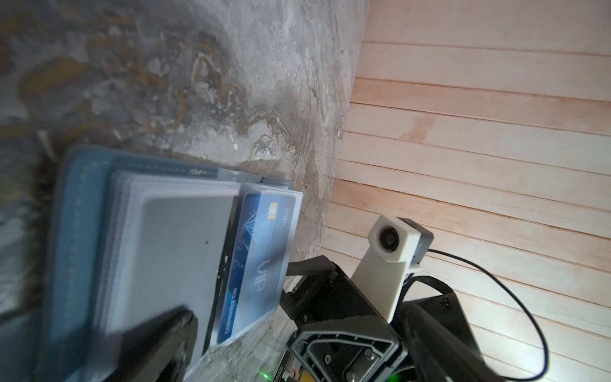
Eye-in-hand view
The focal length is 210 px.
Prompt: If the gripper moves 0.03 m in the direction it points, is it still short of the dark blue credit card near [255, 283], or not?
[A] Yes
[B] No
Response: A

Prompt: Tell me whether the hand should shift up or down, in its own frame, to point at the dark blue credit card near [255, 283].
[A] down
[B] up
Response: A

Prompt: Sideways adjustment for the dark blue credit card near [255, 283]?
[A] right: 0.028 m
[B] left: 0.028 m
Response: B

